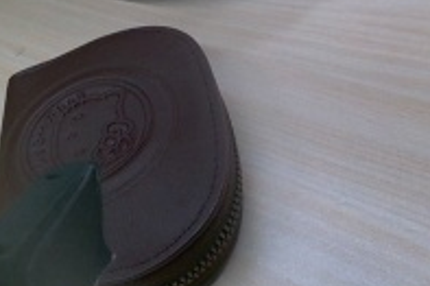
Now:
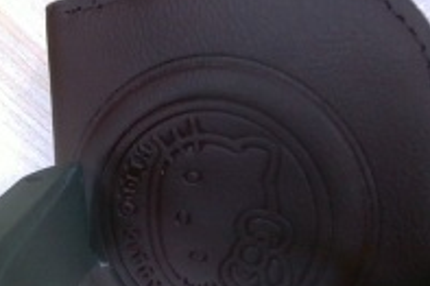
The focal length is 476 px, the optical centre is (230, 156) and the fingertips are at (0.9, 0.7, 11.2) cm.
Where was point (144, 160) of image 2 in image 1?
[50, 119]
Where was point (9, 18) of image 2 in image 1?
out of view
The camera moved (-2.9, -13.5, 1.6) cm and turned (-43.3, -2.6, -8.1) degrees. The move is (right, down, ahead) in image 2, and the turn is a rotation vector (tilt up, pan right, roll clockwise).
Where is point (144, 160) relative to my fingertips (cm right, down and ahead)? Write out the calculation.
Match in image 1: (50, 119)
Lens distortion: small
Without the rotation = (50, 119) rotated by (43.3, 2.6, 8.1) degrees = (36, -405)
Parallax in y = -405 - 160 = -565 px
Pixels from centre = -405 - 156 = -561 px
Depth = (focal length * move down - pixels from centre * move ahead) / parallax = (476 * (-13.5) - (-561) * 1.6) / (-565) = (-6426 - (-897.6)) / (-565) = -5528.4 / (-565) = 9.8 cm
Right of the camera = (x - centre x) * depth / focal length = (144 - 230) * 9.8 / 476 = -1.8 cm
Down from the camera = (y - centre y) * depth / focal length = (160 - 156) * 9.8 / 476 = 0.1 cm
From the fingertips = (right, down, depth) - fingertips = (-1.8, 0.1, 9.8) - (0.9, 0.7, 11.2) = (-2.7, -0.6, -1.4) cm
Is that point where the fingertips would close? maybe
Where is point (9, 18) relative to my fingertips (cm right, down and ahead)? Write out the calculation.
Match in image 1: out of view, so can't triangulate
Depth by eye: about 13.0 cm
Right of the camera = (x - centre x) * depth / focal length = (9 - 230) * 13.0 / 476 = -6.0 cm
Down from the camera = (y - centre y) * depth / focal length = (18 - 156) * 13.0 / 476 = -3.8 cm
From the fingertips = (right, down, depth) - fingertips = (-6.0, -3.8, 13.0) - (0.9, 0.7, 11.2) = (-6.9, -4.5, 1.8) cm
Is that point where the fingertips would close? no
